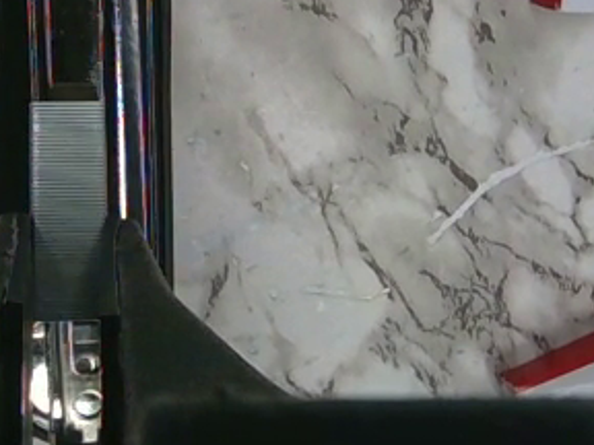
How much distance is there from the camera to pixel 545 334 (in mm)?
227

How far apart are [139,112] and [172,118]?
2.6 cm

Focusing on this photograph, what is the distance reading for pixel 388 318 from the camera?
21.6 centimetres

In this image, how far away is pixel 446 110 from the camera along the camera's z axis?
20.0 centimetres

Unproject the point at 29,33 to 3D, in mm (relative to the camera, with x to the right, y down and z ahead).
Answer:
(-45, -32, 146)

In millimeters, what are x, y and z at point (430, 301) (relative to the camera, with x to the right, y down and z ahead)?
(29, 17, 217)

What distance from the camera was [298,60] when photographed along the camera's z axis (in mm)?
188

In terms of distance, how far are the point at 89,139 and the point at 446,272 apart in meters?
0.099

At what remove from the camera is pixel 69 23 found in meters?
0.146

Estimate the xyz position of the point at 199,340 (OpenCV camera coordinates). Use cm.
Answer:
(-1.0, 1.2, 9.3)

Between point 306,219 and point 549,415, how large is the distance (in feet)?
0.543

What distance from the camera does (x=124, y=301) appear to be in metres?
0.102

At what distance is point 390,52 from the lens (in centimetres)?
19.2

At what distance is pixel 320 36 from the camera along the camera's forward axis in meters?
0.187

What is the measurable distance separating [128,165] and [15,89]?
2.4 centimetres

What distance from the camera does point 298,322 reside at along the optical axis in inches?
8.31

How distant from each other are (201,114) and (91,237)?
0.161 ft
